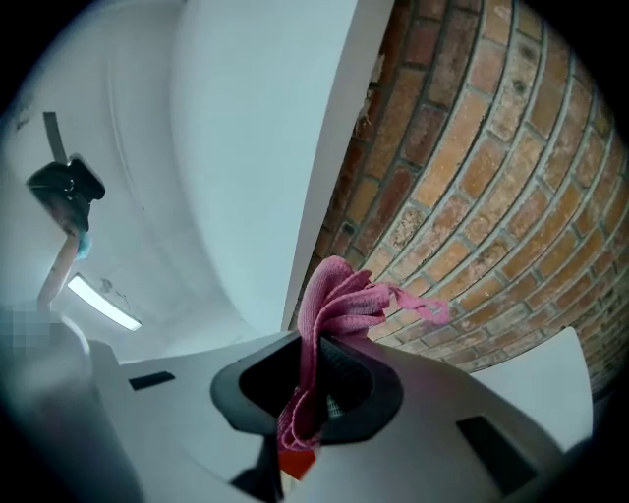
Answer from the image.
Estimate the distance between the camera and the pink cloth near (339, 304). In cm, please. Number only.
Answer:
10.2
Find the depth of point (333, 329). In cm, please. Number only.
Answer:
10.1
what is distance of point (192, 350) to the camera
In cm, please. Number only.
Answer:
200.7
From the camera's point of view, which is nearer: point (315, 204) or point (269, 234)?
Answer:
point (315, 204)
